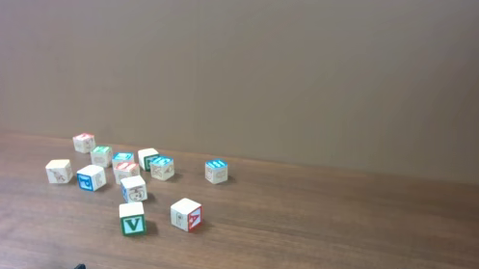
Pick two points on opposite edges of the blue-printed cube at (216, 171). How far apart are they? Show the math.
Actual span ≈ 4.1 cm
Edge pixels: (216, 159), (216, 183)
Span in pixels = 183 − 159 = 24 px
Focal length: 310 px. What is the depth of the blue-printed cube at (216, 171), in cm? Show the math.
Distance = focal length × actual span ÷ span in pixels = 310 × 4.1 ÷ 24 = 53.0 cm
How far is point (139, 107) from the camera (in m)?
0.630
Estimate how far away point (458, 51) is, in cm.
47.8
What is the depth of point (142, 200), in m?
0.470
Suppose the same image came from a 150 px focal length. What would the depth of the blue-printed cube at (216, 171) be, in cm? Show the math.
Distance = focal length × actual span ÷ span in pixels = 150 × 4.1 ÷ 24 = 25.6 cm
